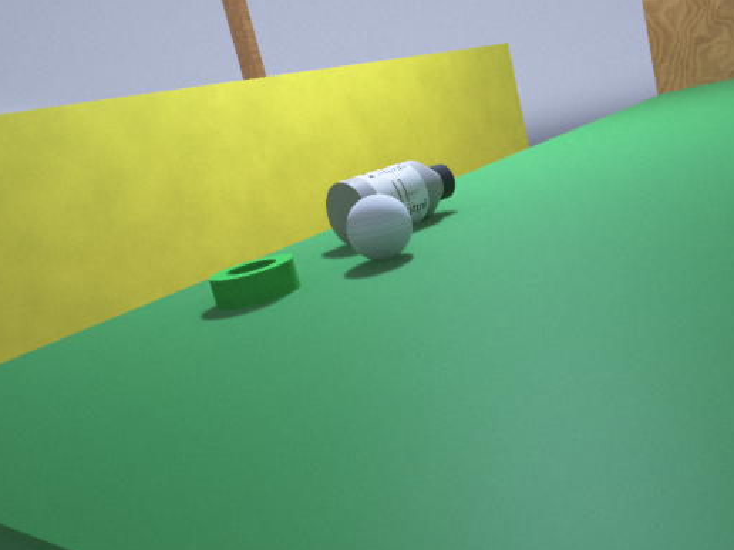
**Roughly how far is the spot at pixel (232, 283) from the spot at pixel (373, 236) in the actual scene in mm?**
89 mm

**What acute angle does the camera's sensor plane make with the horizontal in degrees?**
78 degrees

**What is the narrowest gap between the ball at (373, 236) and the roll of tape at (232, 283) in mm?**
37 mm

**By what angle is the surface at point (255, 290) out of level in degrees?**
90 degrees

